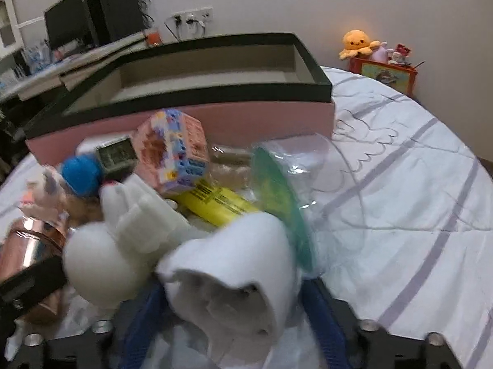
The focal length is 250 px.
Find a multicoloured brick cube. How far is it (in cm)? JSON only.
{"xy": [172, 150], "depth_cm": 12.5}
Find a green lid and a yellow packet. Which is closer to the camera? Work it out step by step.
Green lid: pixel (279, 195), depth ≈ 10.7 cm
Yellow packet: pixel (217, 203), depth ≈ 14.5 cm
Compare the depths: 10.7 < 14.5
Answer: green lid
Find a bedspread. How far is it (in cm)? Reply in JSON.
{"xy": [422, 219], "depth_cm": 12.7}
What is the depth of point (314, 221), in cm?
9.3
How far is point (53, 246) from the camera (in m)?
0.116
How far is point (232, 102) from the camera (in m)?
0.153
